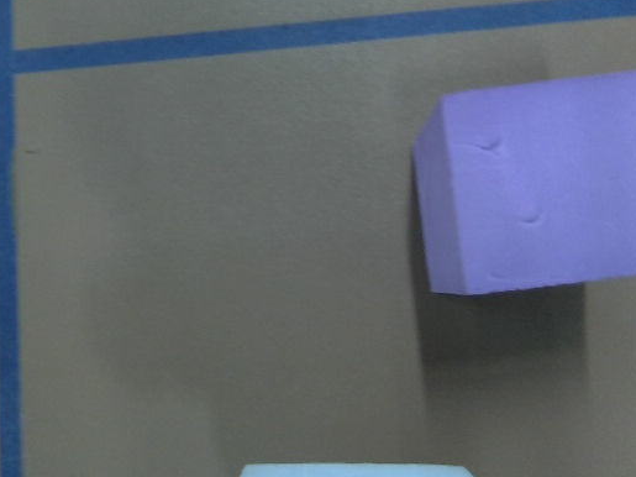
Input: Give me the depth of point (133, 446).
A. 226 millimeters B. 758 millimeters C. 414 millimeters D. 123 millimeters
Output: A.
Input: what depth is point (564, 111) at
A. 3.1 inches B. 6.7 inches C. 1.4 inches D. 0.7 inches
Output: B.
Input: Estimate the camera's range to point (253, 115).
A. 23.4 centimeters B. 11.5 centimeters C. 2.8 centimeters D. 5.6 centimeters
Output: A.
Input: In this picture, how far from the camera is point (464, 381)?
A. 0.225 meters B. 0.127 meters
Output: A.
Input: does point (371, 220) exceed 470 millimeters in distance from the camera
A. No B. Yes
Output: A.
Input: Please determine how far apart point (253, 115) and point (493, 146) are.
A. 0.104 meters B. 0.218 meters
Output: A.
